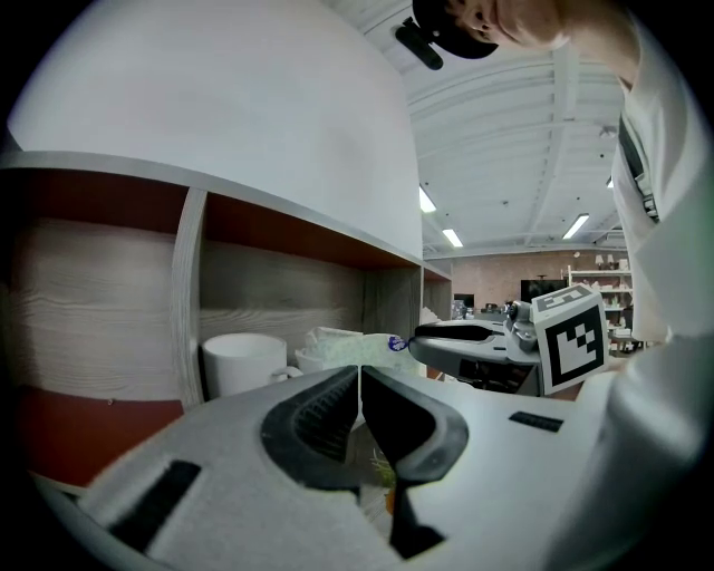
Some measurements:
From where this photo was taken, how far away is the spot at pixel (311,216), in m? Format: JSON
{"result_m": 0.131}
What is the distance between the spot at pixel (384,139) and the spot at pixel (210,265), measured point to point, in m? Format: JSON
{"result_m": 0.593}
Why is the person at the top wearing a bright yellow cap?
The cap is black, not yellow.
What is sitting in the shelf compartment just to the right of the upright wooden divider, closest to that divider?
A white mug
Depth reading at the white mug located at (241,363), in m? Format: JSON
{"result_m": 0.111}
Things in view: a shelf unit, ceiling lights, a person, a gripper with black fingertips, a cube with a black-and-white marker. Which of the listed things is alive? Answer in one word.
Person
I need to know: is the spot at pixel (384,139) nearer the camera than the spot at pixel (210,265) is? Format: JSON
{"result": false}
